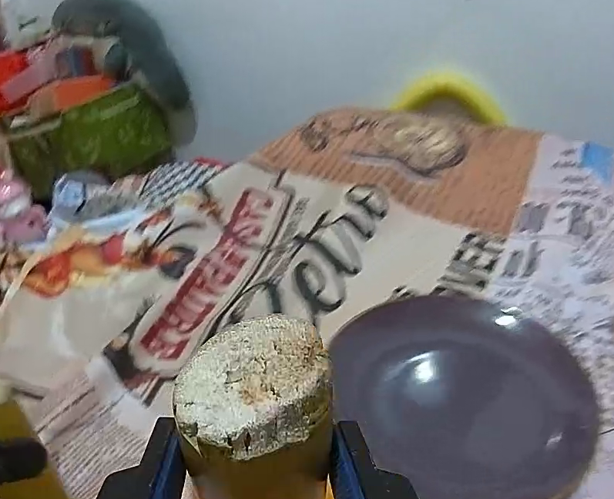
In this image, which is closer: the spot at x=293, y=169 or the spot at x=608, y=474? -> the spot at x=608, y=474
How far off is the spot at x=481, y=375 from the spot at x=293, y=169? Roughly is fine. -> 14 inches
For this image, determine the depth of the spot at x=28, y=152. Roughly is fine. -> 56 inches
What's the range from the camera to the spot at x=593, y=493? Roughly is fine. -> 9 inches
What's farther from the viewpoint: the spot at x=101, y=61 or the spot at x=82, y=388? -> the spot at x=101, y=61
